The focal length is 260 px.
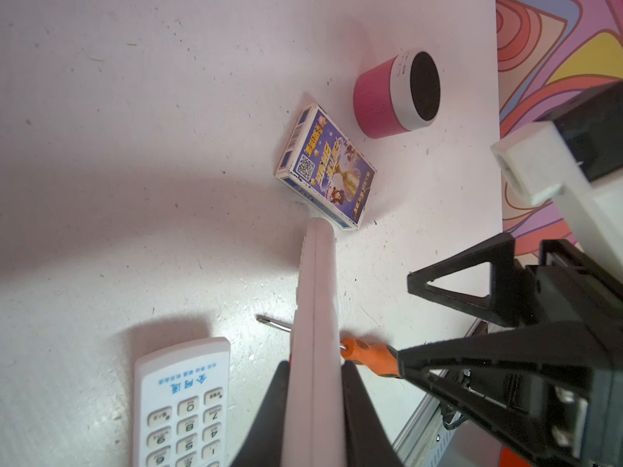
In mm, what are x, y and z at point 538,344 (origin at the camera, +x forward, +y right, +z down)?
(109, 95, 43)

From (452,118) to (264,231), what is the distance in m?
0.35

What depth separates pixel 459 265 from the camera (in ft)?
0.64

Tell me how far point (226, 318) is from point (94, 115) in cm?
13.1

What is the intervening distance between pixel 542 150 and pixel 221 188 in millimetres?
173

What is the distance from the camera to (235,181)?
17.9 cm

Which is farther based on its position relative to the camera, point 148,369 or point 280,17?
point 280,17

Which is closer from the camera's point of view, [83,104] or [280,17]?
[83,104]

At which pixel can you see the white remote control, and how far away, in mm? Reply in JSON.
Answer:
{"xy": [315, 291], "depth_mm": 115}

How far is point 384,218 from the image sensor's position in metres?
0.29

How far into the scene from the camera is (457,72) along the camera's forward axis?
39.0cm

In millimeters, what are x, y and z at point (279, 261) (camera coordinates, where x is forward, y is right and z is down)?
(207, -25, 20)

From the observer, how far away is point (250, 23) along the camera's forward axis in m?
0.18

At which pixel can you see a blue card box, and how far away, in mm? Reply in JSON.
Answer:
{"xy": [328, 169], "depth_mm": 209}

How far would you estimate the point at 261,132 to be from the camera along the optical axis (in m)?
0.19

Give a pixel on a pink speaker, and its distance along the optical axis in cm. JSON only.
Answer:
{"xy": [394, 94], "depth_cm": 21.6}

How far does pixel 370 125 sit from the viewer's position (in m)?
0.25

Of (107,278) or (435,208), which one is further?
(435,208)

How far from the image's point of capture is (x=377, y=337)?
299mm
